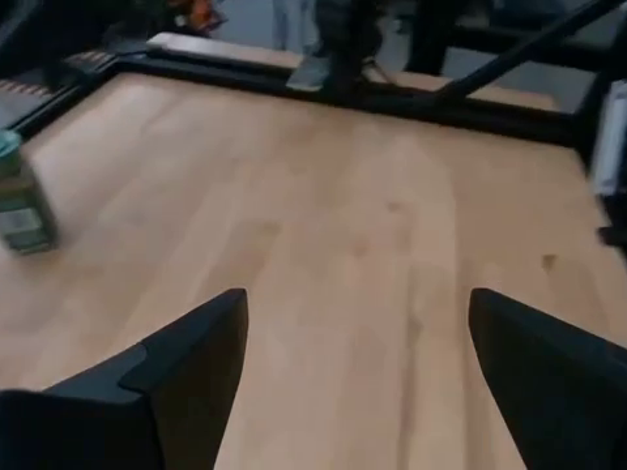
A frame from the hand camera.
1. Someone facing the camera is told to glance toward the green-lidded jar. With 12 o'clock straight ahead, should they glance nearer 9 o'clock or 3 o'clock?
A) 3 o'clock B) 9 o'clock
A)
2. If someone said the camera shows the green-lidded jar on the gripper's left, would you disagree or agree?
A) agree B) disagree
A)
